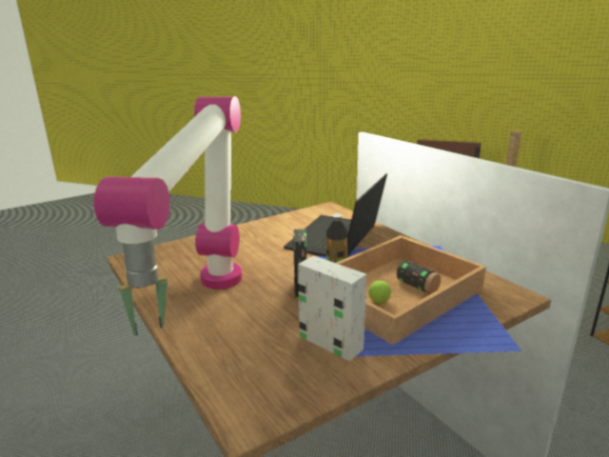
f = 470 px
**Question:** For the log: distance between pixel (227, 271) and the box at (332, 307)? [m]
**Answer:** 0.46

**Question:** Say the depth of the box at (332, 307). [m]
**Answer:** 1.08

**Question:** What is the depth value of the laptop at (358, 224)? [m]
**Answer:** 1.59

**Question:** is the jar at (418, 276) nearer to camera compared to pixel (338, 310)
Write 1 for yes and 0 for no.
**Answer:** 0

